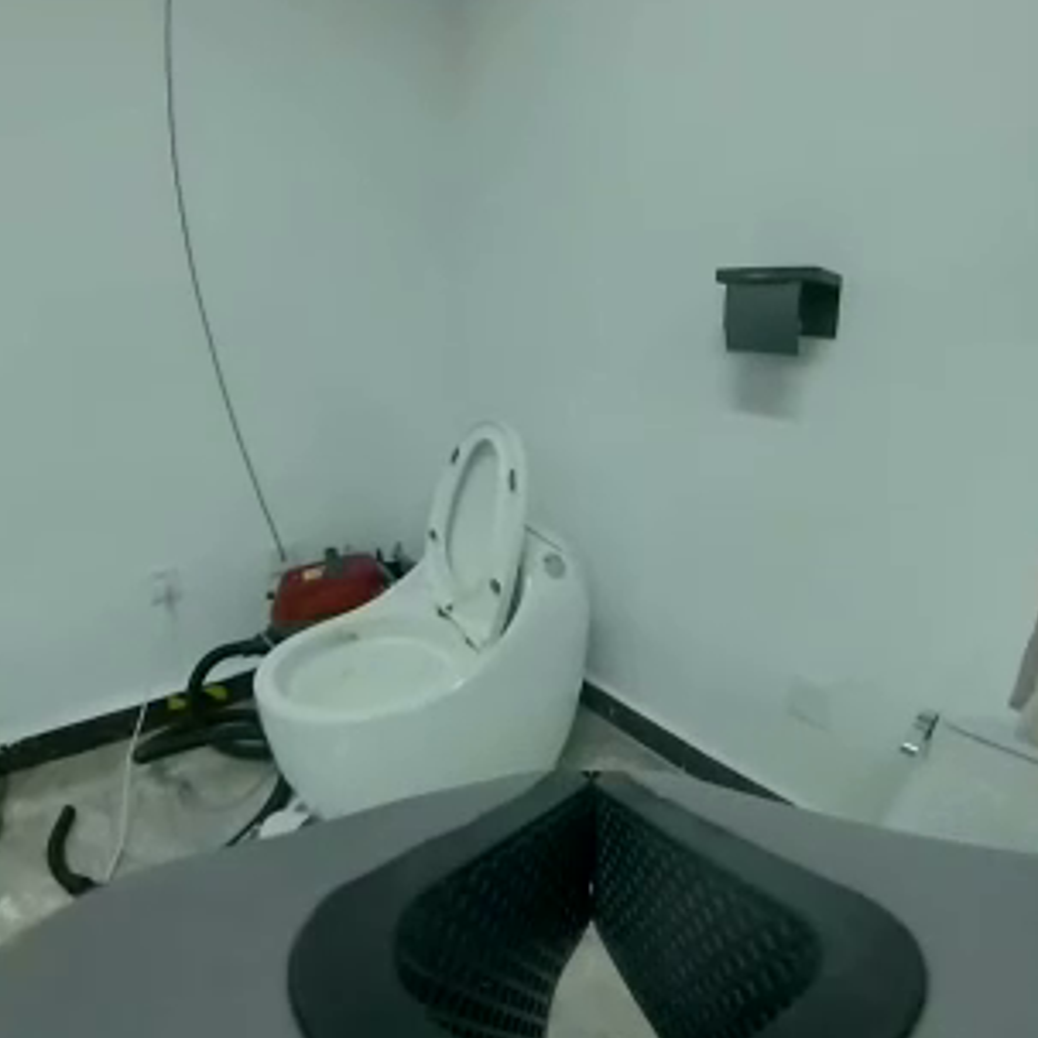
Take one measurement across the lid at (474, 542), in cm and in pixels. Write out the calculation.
Real size ≈ 42.3 cm
Edges: (465, 634), (486, 426)
Apparent size = √((486 - 465)² + (634 - 426)²) = 209 px
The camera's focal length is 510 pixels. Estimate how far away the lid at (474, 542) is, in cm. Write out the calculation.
Distance from the camera = focal length · real size / apparent size = 510 · 42.3 / 209 = 103.2 cm
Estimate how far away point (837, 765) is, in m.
0.91
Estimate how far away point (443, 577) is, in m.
1.12
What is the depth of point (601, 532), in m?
1.27
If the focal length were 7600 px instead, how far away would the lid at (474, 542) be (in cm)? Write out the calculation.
Distance from the camera = focal length · real size / apparent size = 7600 · 42.3 / 209 = 1538.2 cm
